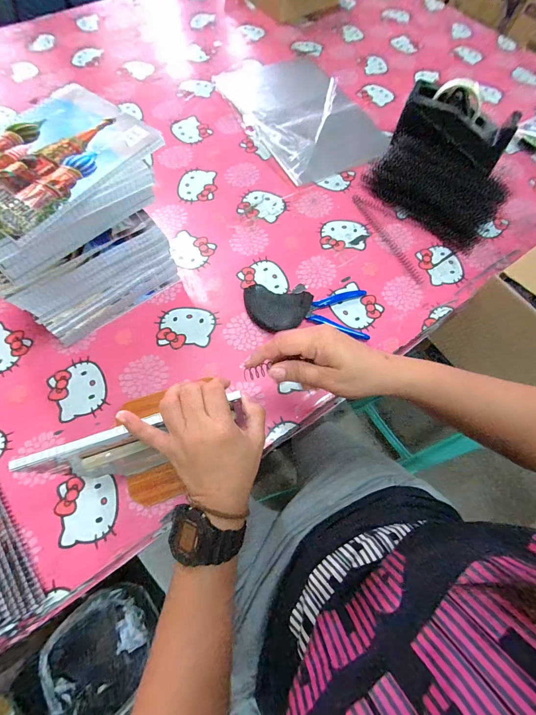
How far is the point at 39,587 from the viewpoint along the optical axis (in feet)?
1.146

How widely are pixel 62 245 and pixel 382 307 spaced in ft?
1.490

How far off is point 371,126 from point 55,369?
0.767 meters

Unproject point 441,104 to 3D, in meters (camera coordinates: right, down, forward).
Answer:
(0.307, -0.447, 0.557)

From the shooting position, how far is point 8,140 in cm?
34.2

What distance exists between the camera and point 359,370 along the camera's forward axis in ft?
0.893

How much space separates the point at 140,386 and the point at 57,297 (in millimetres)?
155

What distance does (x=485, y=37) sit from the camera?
2.786ft

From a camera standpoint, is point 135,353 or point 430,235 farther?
point 430,235

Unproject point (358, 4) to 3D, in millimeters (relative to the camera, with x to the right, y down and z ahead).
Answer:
(262, -1016, 907)

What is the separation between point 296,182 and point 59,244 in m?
0.436

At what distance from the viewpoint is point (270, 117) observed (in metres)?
0.683

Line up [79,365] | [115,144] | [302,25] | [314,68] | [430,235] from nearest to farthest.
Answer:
[115,144] < [79,365] < [430,235] < [314,68] < [302,25]

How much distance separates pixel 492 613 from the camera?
0.627ft

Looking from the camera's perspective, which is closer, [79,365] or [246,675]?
[246,675]

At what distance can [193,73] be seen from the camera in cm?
73.3

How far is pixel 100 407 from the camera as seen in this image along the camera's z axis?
0.434 meters

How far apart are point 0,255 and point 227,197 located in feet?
1.268

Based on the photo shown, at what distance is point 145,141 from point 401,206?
440 mm

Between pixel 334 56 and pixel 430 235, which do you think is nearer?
pixel 430 235

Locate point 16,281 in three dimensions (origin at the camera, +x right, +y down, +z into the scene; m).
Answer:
(-0.291, -0.088, 0.365)

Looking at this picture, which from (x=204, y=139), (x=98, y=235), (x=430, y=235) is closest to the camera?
(x=98, y=235)

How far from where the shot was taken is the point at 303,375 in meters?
0.287
